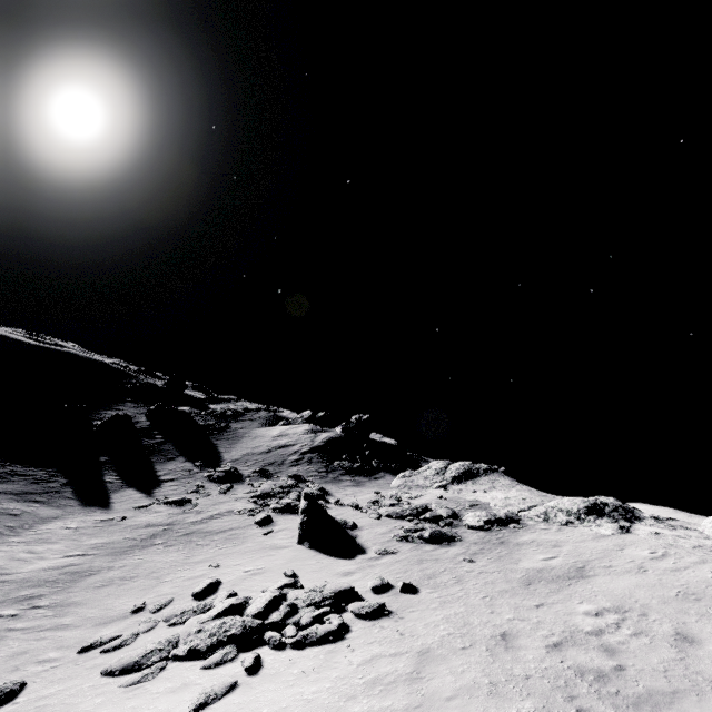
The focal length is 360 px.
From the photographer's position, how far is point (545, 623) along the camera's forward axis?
9.62m

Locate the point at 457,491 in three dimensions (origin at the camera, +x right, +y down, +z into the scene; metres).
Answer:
(7.69, 10.21, 26.89)

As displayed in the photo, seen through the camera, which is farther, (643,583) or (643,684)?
(643,583)

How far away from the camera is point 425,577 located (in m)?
13.1

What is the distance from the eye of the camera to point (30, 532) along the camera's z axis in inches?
775

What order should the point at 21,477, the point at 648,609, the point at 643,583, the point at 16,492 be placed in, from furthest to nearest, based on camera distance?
1. the point at 21,477
2. the point at 16,492
3. the point at 643,583
4. the point at 648,609

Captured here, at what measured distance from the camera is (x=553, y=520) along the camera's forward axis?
1936 cm

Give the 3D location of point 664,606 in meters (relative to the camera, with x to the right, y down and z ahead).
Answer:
(8.85, 7.20, 10.21)

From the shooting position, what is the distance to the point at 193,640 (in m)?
10.0

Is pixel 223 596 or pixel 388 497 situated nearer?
pixel 223 596

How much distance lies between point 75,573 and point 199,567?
16.9ft

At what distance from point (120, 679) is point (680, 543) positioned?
20.9 metres

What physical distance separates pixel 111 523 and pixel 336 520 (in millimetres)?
14105

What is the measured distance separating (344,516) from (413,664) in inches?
554

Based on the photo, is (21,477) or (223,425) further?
(223,425)

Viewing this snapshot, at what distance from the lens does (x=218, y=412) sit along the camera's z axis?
4866 centimetres

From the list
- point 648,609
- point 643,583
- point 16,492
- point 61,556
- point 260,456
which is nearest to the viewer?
point 648,609

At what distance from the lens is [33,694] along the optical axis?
882cm

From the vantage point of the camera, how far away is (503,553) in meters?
15.2

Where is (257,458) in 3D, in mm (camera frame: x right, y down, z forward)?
(-9533, 9964, 34469)

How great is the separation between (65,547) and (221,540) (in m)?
7.77

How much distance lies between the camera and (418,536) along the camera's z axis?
16984 mm

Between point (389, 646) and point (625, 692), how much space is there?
15.9ft
